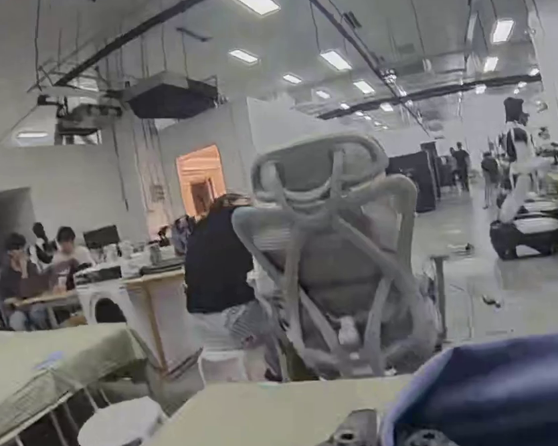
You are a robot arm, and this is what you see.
Q: Check the photo: how much farther is the spot at column 121, row 179 than the spot at column 512, row 120?
A: 14.7 ft
Q: Estimate depth: the spot at column 347, row 45.
A: 23.1 ft
Q: How far away does the spot at column 229, row 95 sit from the point where this was shot?
A: 24.9 ft
Q: Work out how far the spot at column 236, row 91 is from the camera's viewpoint.
A: 25.0 ft
Q: Less than 16 ft from the camera: is that where the spot at column 253, row 131 is?
A: No
Q: Range to the spot at column 508, row 201?
A: 10.1 ft
Q: How far are the spot at column 229, row 95 and the spot at column 236, row 91 from each other?
A: 0.5 ft
